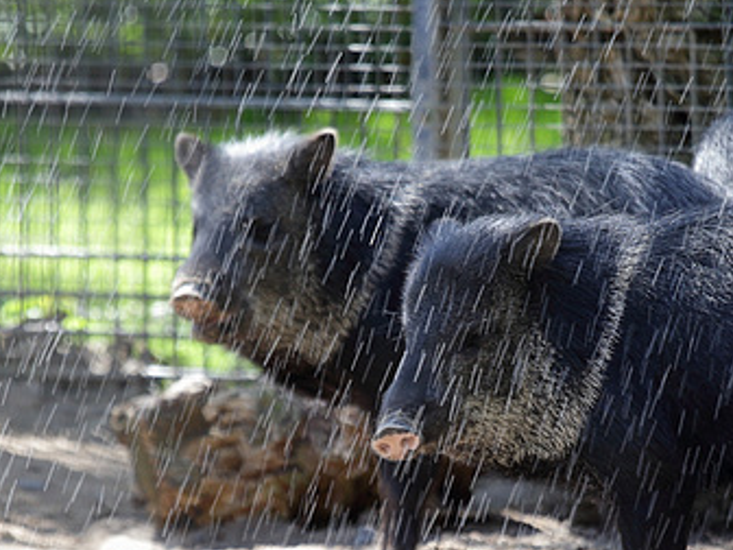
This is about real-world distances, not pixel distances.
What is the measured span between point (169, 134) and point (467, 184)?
7591 mm

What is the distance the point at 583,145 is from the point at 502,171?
1977mm

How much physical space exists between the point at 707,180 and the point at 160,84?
22.1 feet

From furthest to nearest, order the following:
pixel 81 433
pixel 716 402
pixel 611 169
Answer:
pixel 81 433 > pixel 611 169 > pixel 716 402

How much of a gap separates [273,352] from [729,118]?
170 centimetres

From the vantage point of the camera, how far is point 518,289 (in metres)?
7.79

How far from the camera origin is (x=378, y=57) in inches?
594

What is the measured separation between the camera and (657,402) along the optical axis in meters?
7.53

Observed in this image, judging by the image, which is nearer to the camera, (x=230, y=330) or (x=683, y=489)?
(x=683, y=489)

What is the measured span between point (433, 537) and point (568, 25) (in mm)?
2096

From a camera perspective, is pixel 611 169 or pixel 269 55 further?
pixel 269 55

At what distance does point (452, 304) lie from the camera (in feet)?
25.3

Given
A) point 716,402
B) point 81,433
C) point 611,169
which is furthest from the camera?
point 81,433

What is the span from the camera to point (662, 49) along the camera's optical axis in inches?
451

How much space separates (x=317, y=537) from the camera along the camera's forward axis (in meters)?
11.1

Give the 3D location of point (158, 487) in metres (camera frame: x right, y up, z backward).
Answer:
(-0.76, -0.77, -11.05)

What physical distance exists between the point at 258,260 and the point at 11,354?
4384mm

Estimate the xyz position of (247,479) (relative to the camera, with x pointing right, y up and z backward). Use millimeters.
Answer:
(-437, -749, -11171)

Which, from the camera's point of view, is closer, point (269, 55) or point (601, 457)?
point (601, 457)

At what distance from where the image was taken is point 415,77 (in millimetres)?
12021

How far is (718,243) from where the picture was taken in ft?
25.3

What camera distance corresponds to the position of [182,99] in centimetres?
1310

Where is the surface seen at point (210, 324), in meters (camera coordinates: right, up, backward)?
(-0.51, -0.16, -10.06)
